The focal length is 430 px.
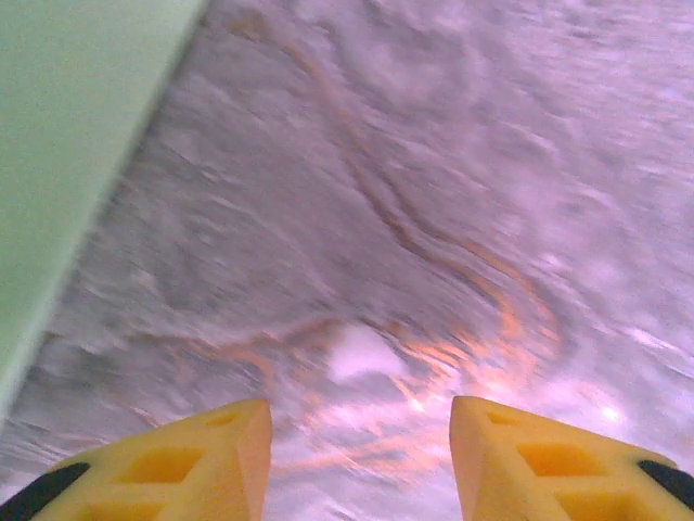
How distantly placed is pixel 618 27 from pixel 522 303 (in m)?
0.071

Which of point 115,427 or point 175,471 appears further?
point 115,427

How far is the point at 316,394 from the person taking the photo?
0.409 ft

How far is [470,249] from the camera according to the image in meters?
0.113

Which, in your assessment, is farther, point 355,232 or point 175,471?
point 355,232

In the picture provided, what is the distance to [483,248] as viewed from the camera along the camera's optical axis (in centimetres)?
11.3

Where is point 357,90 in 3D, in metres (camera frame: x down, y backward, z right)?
(-0.043, -0.106, 0.001)

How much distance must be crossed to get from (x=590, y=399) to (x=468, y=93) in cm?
9.2

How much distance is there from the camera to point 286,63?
105mm

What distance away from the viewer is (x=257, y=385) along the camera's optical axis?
12.5 centimetres

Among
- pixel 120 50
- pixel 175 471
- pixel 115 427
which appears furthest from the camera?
pixel 115 427

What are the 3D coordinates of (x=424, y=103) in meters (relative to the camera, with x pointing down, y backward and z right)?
(-0.039, -0.106, 0.018)

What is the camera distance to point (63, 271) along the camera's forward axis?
0.120m

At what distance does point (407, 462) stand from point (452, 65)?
4.41 inches

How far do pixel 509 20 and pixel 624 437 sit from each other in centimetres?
11.9

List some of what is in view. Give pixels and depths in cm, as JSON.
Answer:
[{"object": "marble table", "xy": [467, 195], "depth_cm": 11.0}]

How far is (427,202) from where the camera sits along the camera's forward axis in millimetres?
111

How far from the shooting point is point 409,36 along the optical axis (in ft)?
0.337
